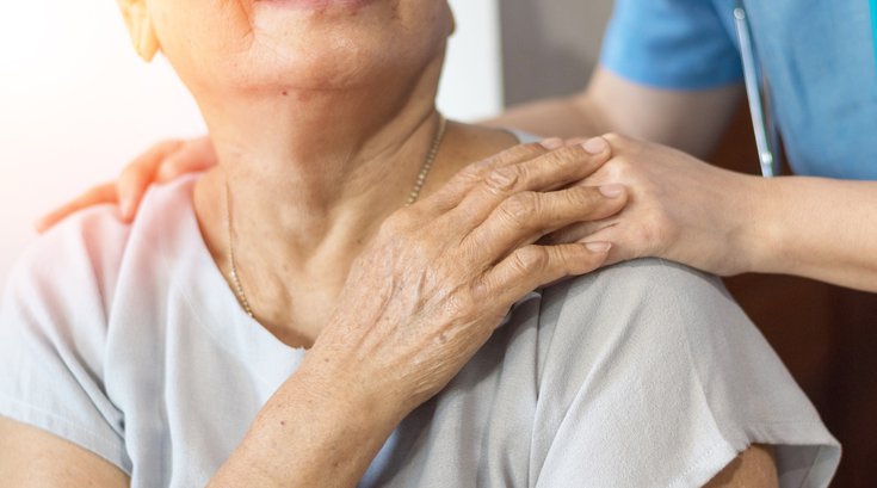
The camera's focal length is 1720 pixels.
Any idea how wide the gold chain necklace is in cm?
About 14.0 centimetres.

